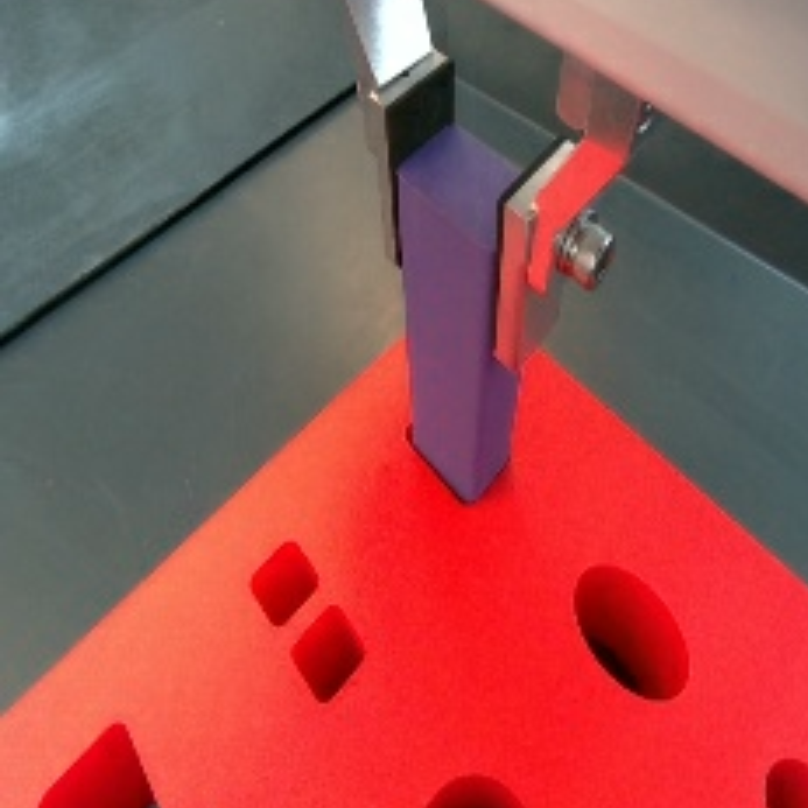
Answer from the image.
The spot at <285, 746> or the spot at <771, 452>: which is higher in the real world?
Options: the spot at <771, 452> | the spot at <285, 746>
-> the spot at <285, 746>
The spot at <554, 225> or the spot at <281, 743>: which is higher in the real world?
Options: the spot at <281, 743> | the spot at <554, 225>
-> the spot at <554, 225>
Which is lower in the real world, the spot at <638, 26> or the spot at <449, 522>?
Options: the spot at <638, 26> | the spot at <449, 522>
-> the spot at <449, 522>
